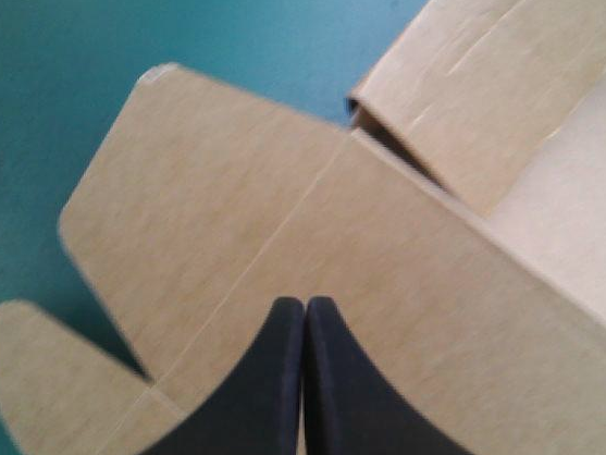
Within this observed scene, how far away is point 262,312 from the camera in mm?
240

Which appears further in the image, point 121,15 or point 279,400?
point 121,15

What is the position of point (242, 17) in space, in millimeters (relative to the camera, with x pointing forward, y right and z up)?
(336, -39, 134)

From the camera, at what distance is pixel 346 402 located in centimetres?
8.0

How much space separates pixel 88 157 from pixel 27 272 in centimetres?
8.0

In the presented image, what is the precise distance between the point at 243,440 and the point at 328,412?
14 mm

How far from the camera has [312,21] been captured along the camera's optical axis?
333 mm

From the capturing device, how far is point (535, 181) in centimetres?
31.8

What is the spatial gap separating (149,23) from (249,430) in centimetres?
32.4

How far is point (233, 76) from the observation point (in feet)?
1.095

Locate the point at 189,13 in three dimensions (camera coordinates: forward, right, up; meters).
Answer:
(0.338, -0.073, 0.137)

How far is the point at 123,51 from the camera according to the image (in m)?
0.339

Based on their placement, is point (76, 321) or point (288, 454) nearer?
point (288, 454)

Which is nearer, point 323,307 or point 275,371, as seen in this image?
point 275,371

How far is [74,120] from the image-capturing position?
13.31 inches

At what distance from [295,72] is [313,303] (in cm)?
24.5

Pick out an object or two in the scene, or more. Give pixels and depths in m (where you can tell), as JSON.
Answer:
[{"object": "teal-green cover", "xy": [115, 47], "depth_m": 0.340}, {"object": "brown box", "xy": [279, 209]}, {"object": "wall", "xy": [473, 89]}]

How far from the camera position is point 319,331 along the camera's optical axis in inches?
4.00
